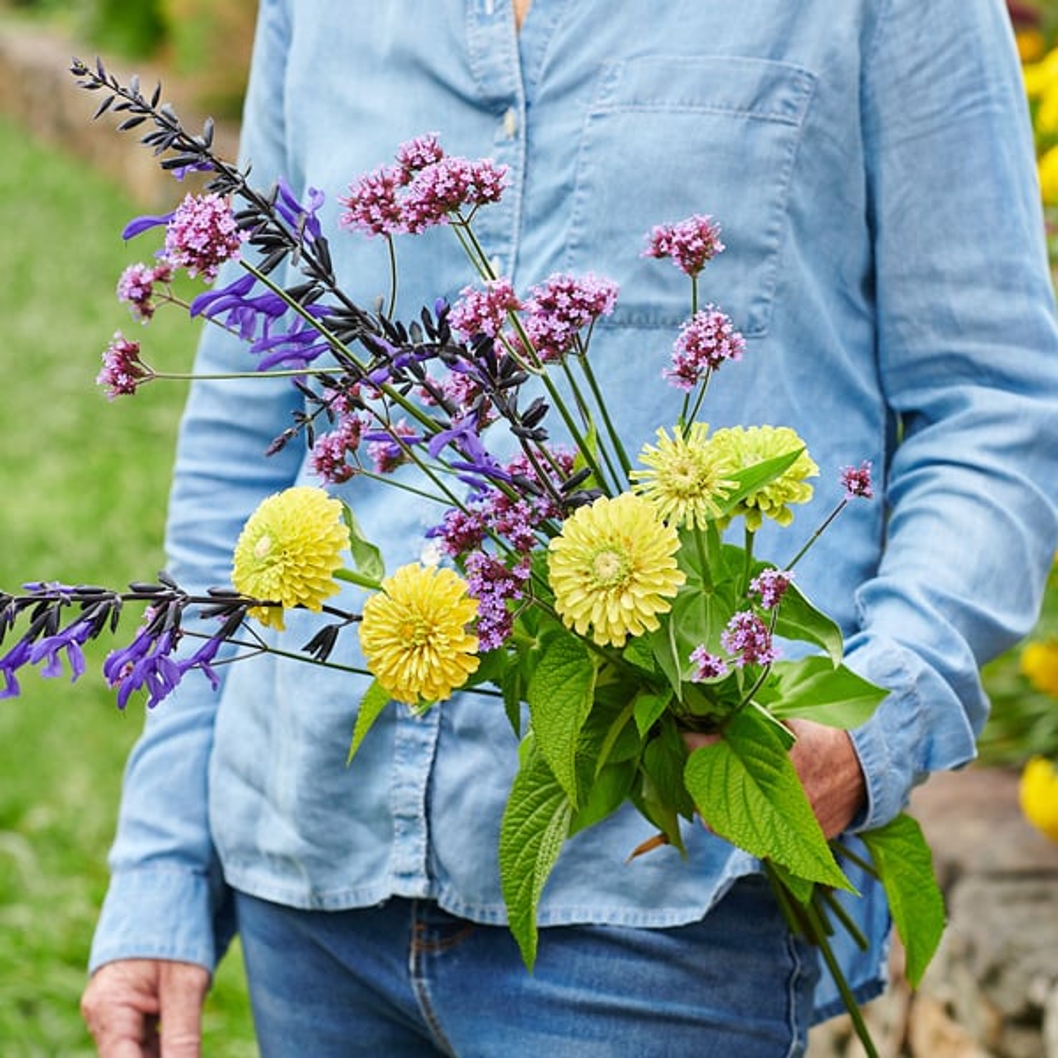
What is the true 3D distance from the pink verbena flower cluster at [420, 189] to the shirt pocket at [683, 175]? Answer: ~31 centimetres
Based on this photo, what's the distance between the green leaf at [531, 845] and the shirt cuff at [905, 730]? Answer: ~23 centimetres
I'd like to know the distance between the surface at [1044, 454] and the surface at [822, 226]. Answer: ~17 centimetres
Which is closer to where the photo was taken from, the pink verbena flower cluster at [420, 189] or the shirt cuff at [905, 730]? Answer: the pink verbena flower cluster
